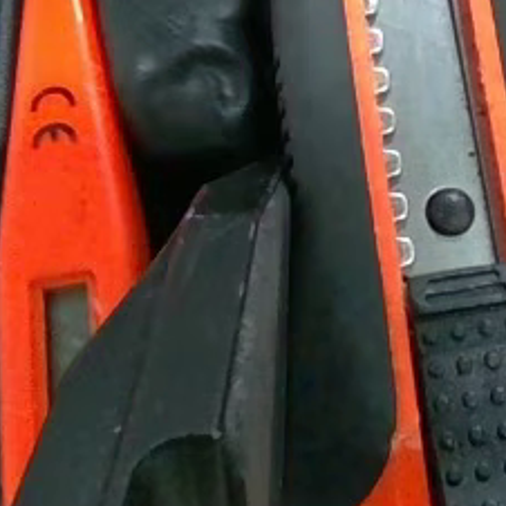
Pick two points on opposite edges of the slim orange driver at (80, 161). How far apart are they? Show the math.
Actual span ≈ 1.4 cm
Edges: (7, 161), (128, 161)
Span in the image = 128 - 7 = 121 px
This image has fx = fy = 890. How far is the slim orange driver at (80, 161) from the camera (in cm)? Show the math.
Distance from the camera = focal length · actual span / span in the image = 890 · 1.4 / 121 = 10.3 cm
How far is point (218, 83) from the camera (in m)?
0.10
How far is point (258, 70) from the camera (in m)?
0.11
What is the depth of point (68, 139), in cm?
10.1
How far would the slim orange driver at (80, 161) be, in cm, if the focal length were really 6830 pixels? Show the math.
Distance from the camera = focal length · actual span / span in the image = 6830 · 1.4 / 121 = 79.0 cm
